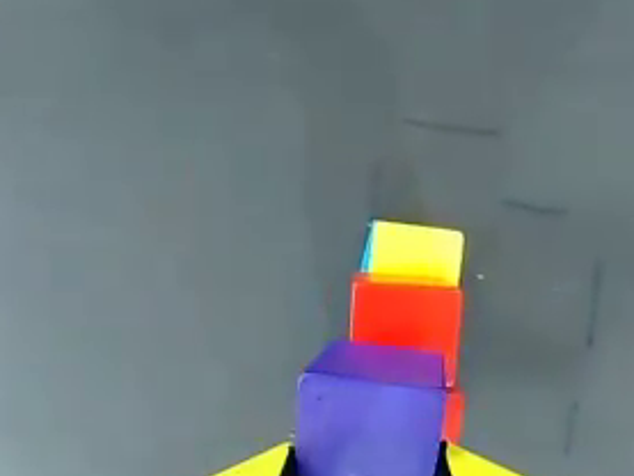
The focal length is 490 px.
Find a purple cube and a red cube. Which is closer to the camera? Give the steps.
Purple cube: pixel (371, 399), depth ≈ 9.3 cm
Red cube: pixel (397, 312), depth ≈ 13.3 cm
Depths: 9.3 < 13.3
Answer: purple cube
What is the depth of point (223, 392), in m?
0.252
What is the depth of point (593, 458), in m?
0.264
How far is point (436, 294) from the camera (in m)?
0.134
